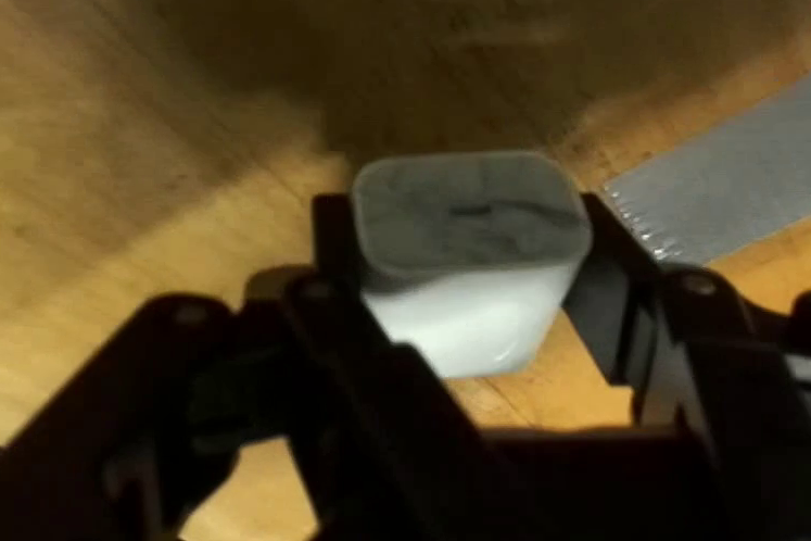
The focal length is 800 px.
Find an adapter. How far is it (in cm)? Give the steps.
Position in the image: (461, 299)
Endpoints: (360, 273), (586, 254)
Span in the image = sqrt((586 - 360)^2 + (273 - 254)^2) = 227 px
True span ≈ 4.0 cm
Distance = focal length * true span / span in the image = 800 * 4.0 / 227 = 14.1 cm
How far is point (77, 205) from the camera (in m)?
0.201
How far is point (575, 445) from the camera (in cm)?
9.1
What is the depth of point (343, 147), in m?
0.192
